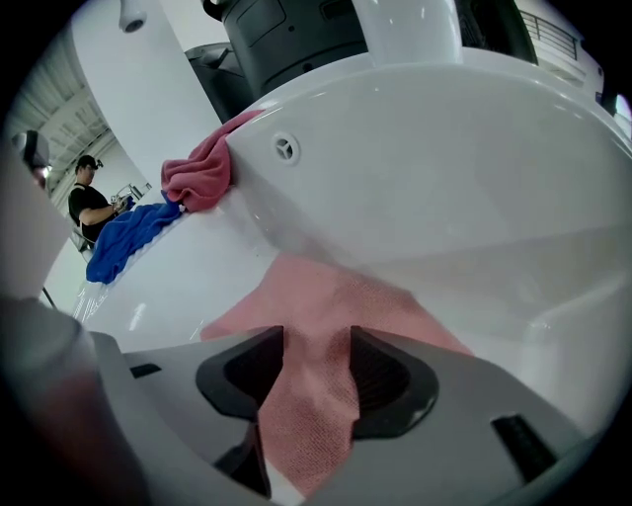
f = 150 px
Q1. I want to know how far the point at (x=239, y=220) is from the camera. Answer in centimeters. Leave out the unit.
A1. 16.8

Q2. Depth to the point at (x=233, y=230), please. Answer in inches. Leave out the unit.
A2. 6.5

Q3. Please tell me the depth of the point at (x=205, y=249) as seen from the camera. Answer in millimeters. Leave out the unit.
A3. 145

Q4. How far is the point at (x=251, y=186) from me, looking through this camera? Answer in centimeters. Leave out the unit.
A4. 14.5

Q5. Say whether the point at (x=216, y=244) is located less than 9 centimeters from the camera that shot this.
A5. No

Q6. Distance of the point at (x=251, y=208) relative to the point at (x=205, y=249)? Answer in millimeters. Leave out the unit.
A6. 71

